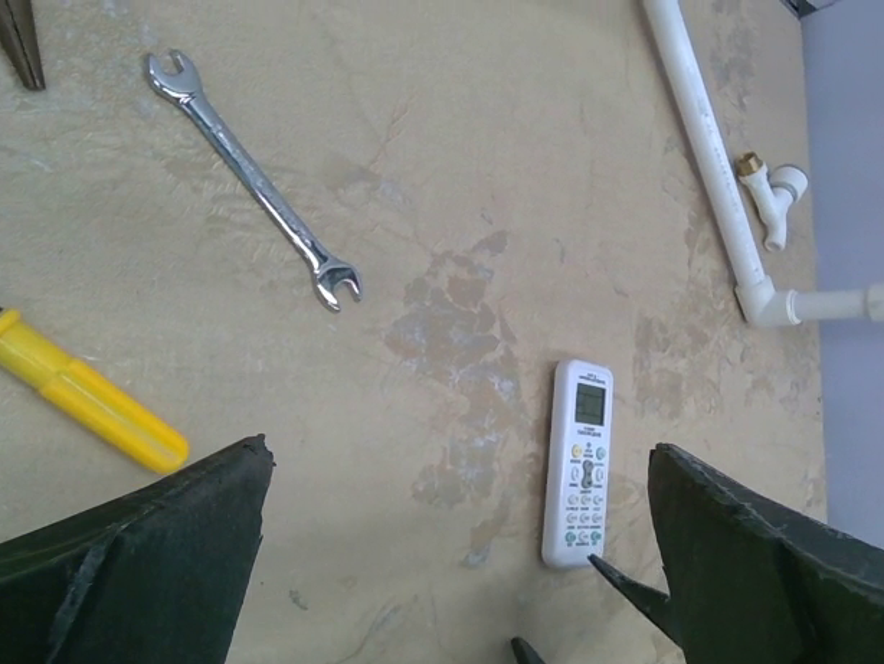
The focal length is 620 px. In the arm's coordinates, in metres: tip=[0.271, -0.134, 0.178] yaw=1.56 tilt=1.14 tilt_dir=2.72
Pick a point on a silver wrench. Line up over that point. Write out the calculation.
Silver wrench: at (180, 87)
Going straight down, the gripper lands at: (224, 444)
Offset right in the picture: about -0.032 m
Offset up in the picture: about 0.151 m
Picture right, in the arm's axes = (cos(yaw), sin(yaw)) = (cos(1.56), sin(1.56)) = (0.011, 1.000)
Picture up, in the arm's axes = (-sin(yaw), cos(yaw)) = (-1.000, 0.011)
Move = offset right * picture right + offset up * picture up = -0.032 * (0.011, 1.000) + 0.151 * (-1.000, 0.011) = (-0.151, -0.030) m
Target = tip + move = (0.271, -0.134) + (-0.151, -0.030) = (0.120, -0.164) m
Length of the move = sqrt((-0.151)^2 + (-0.030)^2) = 0.154 m
Lined up already (within 0.02 m)? 0.154 >= 0.02, so no
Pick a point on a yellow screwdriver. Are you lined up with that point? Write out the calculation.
Yellow screwdriver: at (2, 337)
Going straight down, the gripper lands at: (224, 444)
Offset right in the picture: about -0.081 m
Offset up in the picture: about 0.035 m
Picture right, in the arm's axes = (cos(yaw), sin(yaw)) = (cos(1.56), sin(1.56)) = (0.011, 1.000)
Picture up, in the arm's axes = (-sin(yaw), cos(yaw)) = (-1.000, 0.011)
Move = offset right * picture right + offset up * picture up = -0.081 * (0.011, 1.000) + 0.035 * (-1.000, 0.011) = (-0.036, -0.081) m
Target = tip + move = (0.271, -0.134) + (-0.036, -0.081) = (0.235, -0.215) m
Length of the move = sqrt((-0.036)^2 + (-0.081)^2) = 0.089 m
Lined up (within 0.02 m)? 0.089 >= 0.02, so no
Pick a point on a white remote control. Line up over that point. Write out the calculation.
White remote control: at (579, 454)
Going straight down, the gripper lands at: (224, 444)
Offset right in the picture: about 0.214 m
Offset up in the picture: about -0.006 m
Picture right, in the arm's axes = (cos(yaw), sin(yaw)) = (cos(1.56), sin(1.56)) = (0.011, 1.000)
Picture up, in the arm's axes = (-sin(yaw), cos(yaw)) = (-1.000, 0.011)
Move = offset right * picture right + offset up * picture up = 0.214 * (0.011, 1.000) + (-0.006) * (-1.000, 0.011) = (0.008, 0.214) m
Target = tip + move = (0.271, -0.134) + (0.008, 0.214) = (0.279, 0.080) m
Length of the move = sqrt(0.008^2 + 0.214^2) = 0.214 m
Lined up already (within 0.02 m)? 0.214 >= 0.02, so no
